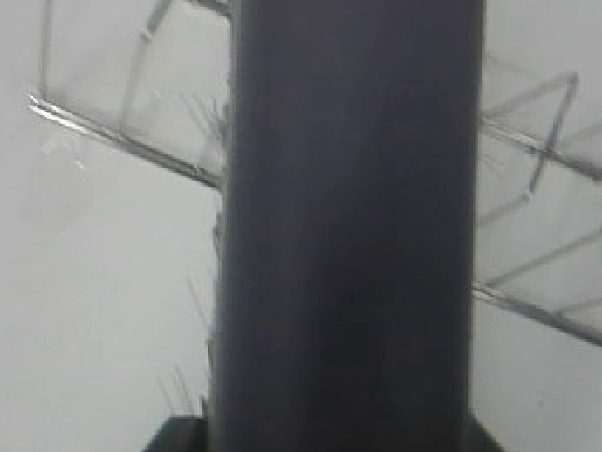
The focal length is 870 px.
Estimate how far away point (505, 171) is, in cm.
43.5
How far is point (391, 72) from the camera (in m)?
0.097
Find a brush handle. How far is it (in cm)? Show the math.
Position in the image: (349, 177)
Opposite edges: (219, 273), (470, 284)
Apparent size = sqrt((470 - 219)**2 + (284 - 273)**2) = 251 px
Actual size ~ 2.9 cm
Depth = focal length * actual size / apparent size = 870 * 2.9 / 251 = 10.1 cm
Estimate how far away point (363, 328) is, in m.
0.092
